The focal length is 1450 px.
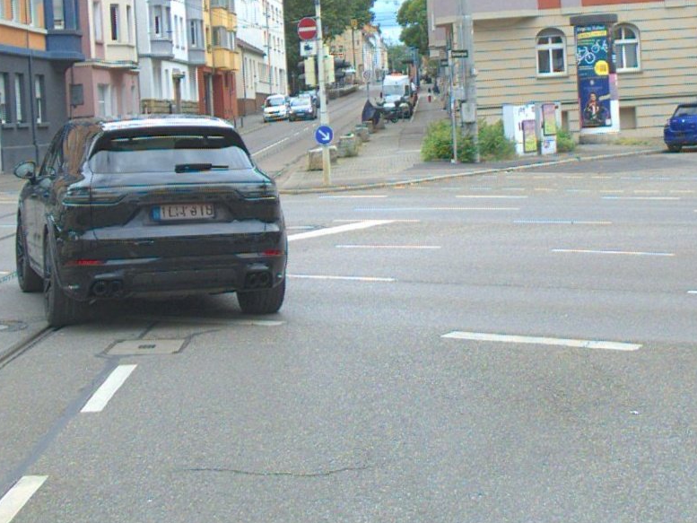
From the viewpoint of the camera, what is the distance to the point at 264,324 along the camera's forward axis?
38.5ft

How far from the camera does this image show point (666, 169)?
34657 millimetres

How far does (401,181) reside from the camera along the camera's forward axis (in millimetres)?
31562

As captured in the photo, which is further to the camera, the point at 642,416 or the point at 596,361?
the point at 596,361

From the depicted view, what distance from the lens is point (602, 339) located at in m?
10.7

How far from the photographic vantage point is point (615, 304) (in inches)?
494

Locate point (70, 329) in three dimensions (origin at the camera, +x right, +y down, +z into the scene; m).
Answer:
(-2.26, 0.52, 11.85)

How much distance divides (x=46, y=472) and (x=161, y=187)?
14.2ft

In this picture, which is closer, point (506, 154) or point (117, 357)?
point (117, 357)

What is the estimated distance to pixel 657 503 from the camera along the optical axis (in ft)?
21.1

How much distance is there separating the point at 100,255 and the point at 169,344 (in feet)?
2.93

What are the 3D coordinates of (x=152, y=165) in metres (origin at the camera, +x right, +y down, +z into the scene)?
(-1.50, -0.70, 11.05)

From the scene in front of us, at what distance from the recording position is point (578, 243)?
17668 mm

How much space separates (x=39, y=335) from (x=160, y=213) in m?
1.78

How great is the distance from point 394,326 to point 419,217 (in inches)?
430

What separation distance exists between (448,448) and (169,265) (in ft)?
13.8

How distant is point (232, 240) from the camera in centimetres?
1111

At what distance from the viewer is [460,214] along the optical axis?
887 inches

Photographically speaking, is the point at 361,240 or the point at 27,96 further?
the point at 27,96

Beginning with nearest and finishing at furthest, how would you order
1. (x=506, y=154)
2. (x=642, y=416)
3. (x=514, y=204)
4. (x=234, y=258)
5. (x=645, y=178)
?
1. (x=642, y=416)
2. (x=234, y=258)
3. (x=514, y=204)
4. (x=645, y=178)
5. (x=506, y=154)

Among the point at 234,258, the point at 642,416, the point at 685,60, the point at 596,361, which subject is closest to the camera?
the point at 642,416

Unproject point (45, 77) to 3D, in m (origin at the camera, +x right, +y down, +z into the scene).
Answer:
(-12.15, -7.01, 57.69)

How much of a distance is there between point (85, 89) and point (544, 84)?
2277cm
